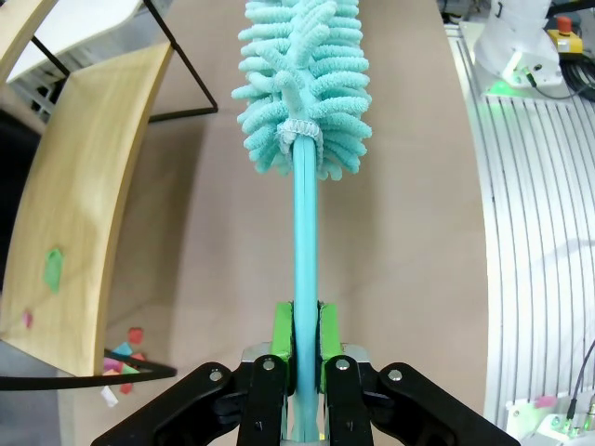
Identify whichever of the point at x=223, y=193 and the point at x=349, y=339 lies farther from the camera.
the point at x=223, y=193
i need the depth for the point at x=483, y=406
32.2 centimetres
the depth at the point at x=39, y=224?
31.4 centimetres
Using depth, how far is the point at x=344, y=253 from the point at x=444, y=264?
12.4 centimetres
